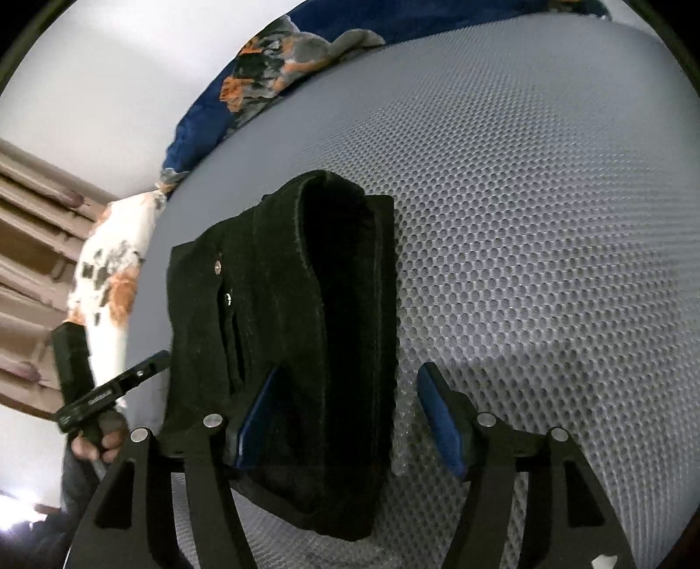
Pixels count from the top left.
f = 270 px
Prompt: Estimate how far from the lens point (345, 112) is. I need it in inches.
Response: Approximately 9.0 in.

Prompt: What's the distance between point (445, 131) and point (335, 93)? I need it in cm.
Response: Approximately 18.5 cm.

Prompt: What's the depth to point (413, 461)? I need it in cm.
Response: Approximately 10.8 cm.

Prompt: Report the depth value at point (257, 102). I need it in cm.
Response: Approximately 35.5 cm.

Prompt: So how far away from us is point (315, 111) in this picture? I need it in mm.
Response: Approximately 266 mm.

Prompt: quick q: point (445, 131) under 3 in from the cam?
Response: Nope.

